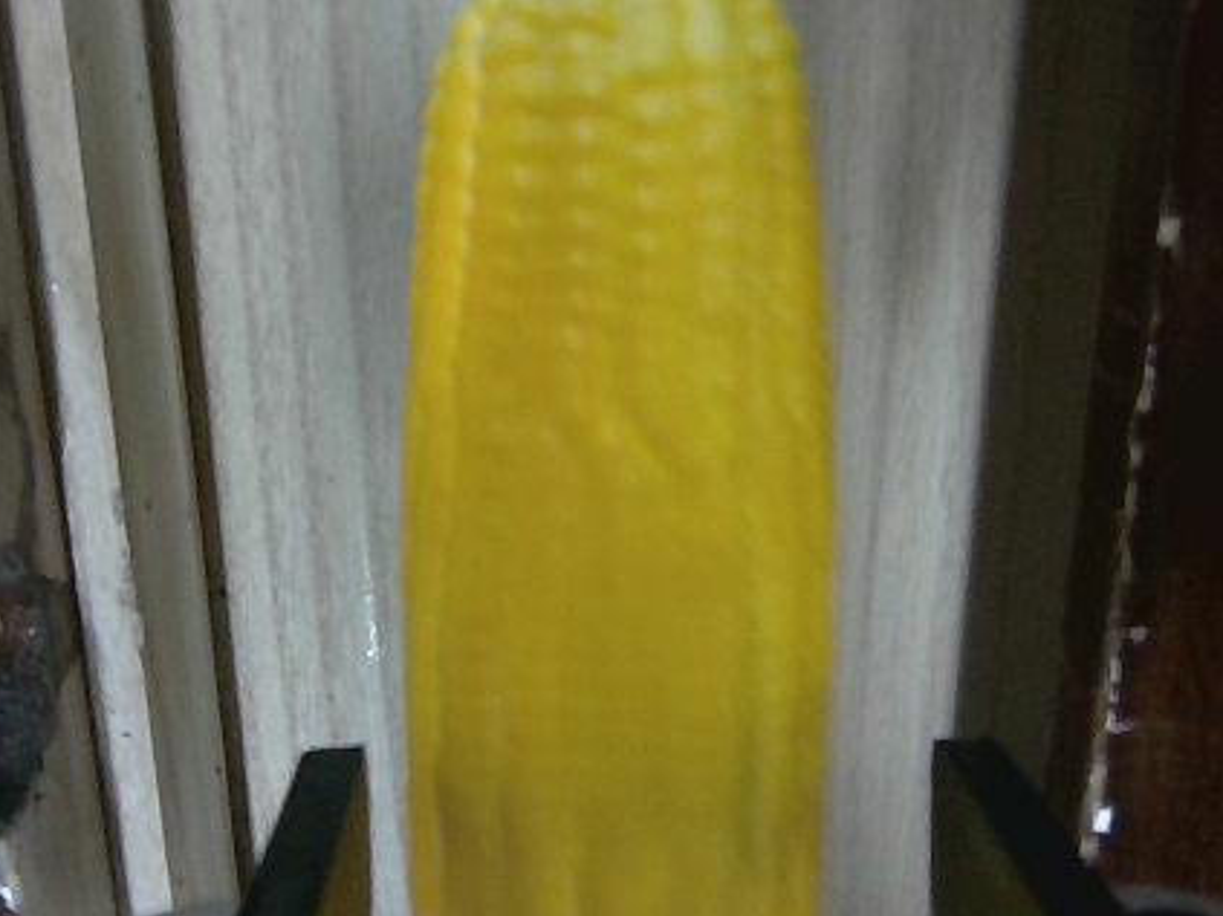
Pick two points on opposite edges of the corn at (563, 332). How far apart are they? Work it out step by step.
Physical size ≈ 4.8 cm
Opposite edges: (412, 332), (828, 332)
Apparent size = 828 - 412 = 416 px
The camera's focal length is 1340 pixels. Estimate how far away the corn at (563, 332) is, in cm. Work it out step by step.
Depth = focal length × physical size / apparent size = 1340 × 4.8 / 416 = 15.5 cm
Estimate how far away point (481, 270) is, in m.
0.149
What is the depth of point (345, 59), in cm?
17.3
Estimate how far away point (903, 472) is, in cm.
19.7
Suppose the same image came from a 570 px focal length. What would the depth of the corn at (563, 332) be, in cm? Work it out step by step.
Depth = focal length × physical size / apparent size = 570 × 4.8 / 416 = 6.6 cm
